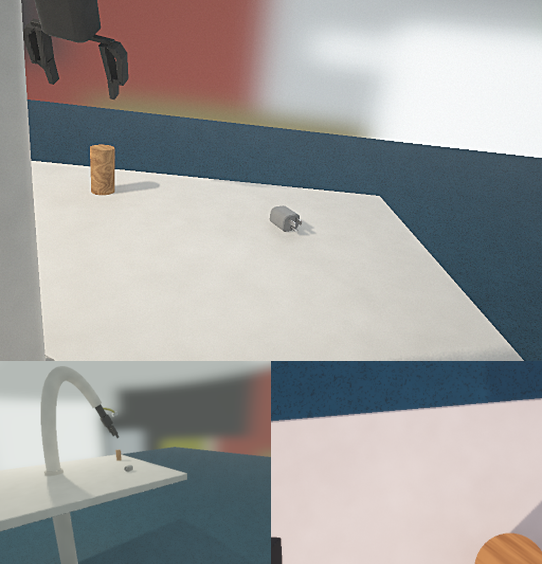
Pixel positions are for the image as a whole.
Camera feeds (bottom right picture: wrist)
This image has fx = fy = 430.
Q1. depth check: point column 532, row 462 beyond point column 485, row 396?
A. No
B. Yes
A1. A

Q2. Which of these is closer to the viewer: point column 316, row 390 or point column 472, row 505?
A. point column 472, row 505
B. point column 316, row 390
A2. A

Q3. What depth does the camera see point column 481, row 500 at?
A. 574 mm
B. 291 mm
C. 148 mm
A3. B

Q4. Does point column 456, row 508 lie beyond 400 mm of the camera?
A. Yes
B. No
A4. B

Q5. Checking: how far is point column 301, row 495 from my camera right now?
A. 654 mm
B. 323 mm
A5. B

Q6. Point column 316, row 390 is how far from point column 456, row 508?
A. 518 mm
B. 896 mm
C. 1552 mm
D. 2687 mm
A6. B

